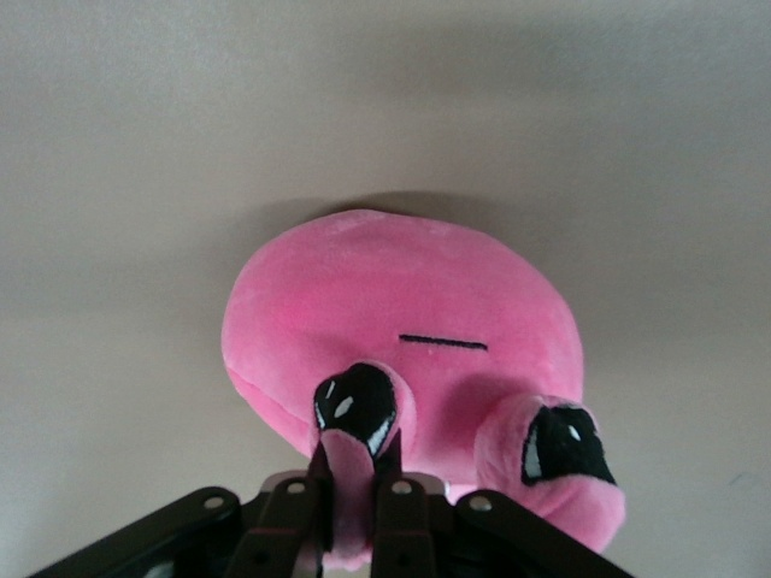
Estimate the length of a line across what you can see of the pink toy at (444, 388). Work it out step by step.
Physical size ~ 13.4 cm
Endpoints: (281, 434), (580, 350)
Size in the image = sqrt((580 - 281)**2 + (434 - 350)**2) = 311 px
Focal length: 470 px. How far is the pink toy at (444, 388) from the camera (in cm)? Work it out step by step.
Distance from the camera = focal length * physical size / size in the image = 470 * 13.4 / 311 = 20.3 cm
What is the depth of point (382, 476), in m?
0.128
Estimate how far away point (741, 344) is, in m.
0.346
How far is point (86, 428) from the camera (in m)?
0.345
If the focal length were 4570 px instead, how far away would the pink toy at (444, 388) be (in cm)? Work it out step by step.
Distance from the camera = focal length * physical size / size in the image = 4570 * 13.4 / 311 = 196.9 cm
